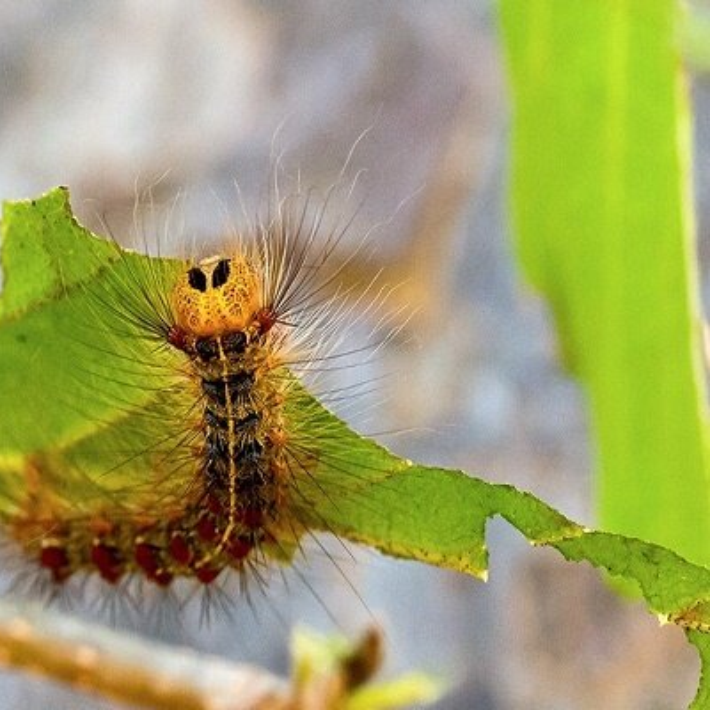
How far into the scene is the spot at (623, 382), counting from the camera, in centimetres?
Roughly 11.5 cm.

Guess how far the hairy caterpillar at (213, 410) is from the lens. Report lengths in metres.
Looks like 0.100 m.

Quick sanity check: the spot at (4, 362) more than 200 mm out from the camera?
No

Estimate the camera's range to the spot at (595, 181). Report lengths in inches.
It's about 4.6 in away.

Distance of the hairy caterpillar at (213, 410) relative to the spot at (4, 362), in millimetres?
They're about 12 mm apart.

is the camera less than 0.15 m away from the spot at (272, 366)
Yes

